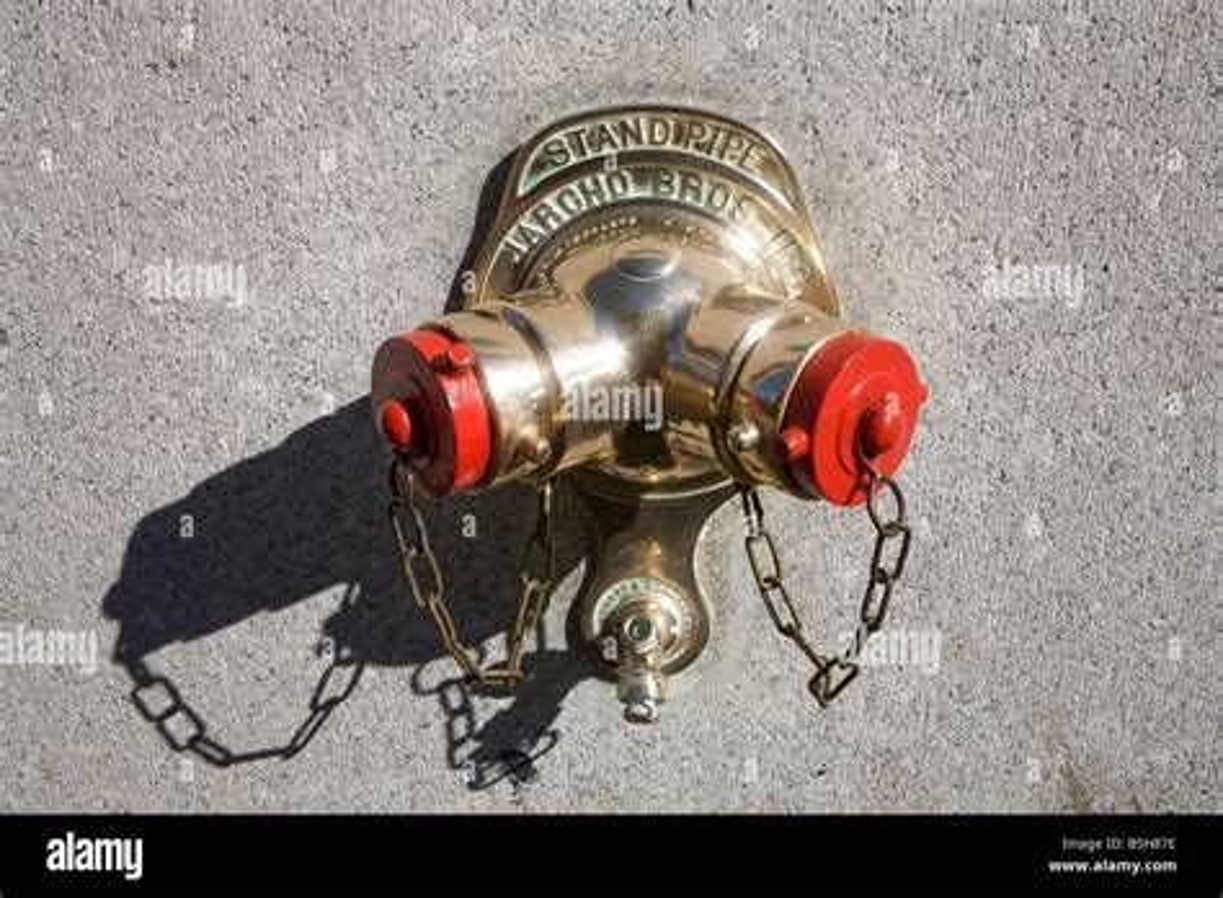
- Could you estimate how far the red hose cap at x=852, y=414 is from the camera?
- 3.5 feet
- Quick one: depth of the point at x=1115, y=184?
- 4.0 feet
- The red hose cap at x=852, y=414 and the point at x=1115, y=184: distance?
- 1.0 feet
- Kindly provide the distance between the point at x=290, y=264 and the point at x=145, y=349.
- 0.4 feet
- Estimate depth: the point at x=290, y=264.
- 4.1 feet
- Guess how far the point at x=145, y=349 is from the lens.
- 4.2 feet
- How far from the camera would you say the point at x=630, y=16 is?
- 4.0 feet
